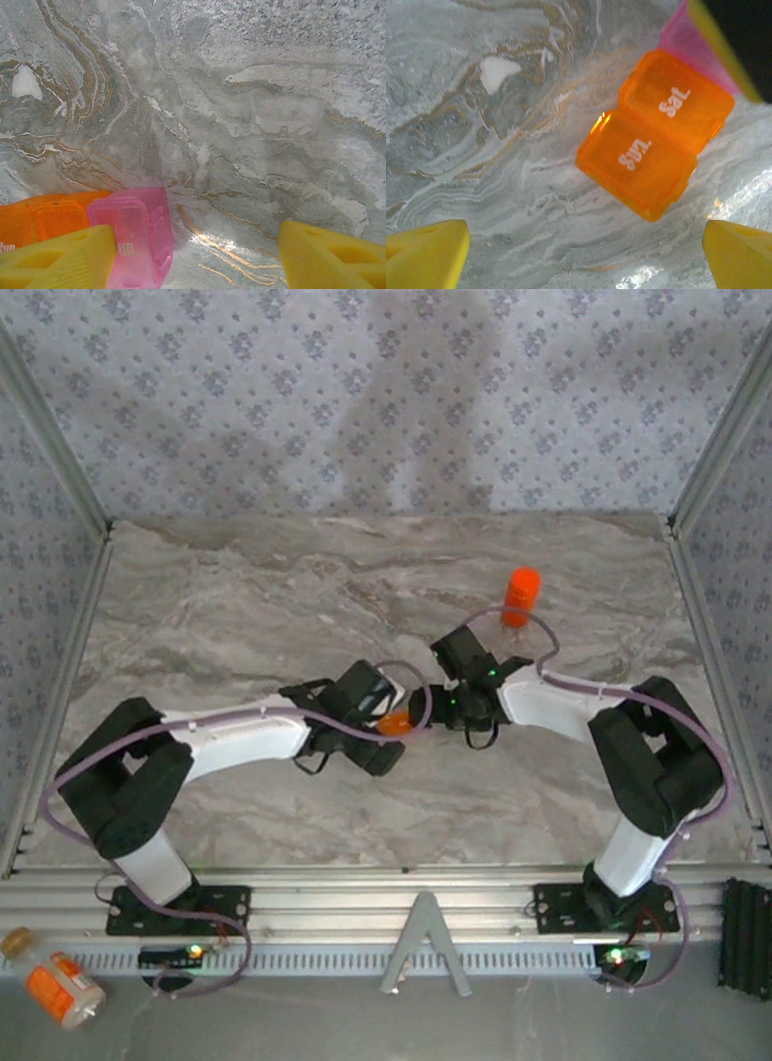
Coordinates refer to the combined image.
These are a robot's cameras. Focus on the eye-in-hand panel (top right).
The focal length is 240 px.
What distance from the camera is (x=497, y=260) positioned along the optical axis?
0.400 feet

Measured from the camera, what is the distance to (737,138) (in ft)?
0.364

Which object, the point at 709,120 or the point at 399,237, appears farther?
the point at 709,120

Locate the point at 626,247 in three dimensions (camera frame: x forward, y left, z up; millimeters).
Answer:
(116, -22, -51)

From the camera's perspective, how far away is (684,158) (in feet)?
0.300

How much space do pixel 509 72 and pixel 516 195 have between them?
0.063 m

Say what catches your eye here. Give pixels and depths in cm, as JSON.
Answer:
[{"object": "pill organizer", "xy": [654, 159], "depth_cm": 9.2}]

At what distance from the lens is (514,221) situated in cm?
12.1

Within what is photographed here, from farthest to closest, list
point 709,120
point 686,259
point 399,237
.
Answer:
1. point 686,259
2. point 709,120
3. point 399,237

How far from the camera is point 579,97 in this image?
118 millimetres

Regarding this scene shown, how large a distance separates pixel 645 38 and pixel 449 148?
0.379ft

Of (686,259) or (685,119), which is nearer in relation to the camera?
(685,119)

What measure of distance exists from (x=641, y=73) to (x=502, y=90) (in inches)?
2.80

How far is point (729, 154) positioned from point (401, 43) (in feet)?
0.588

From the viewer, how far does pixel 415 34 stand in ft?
0.416

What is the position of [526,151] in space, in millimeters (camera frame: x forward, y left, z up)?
(121, 28, -4)

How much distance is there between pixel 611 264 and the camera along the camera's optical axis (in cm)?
11.6

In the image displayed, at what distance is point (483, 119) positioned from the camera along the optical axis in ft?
0.404
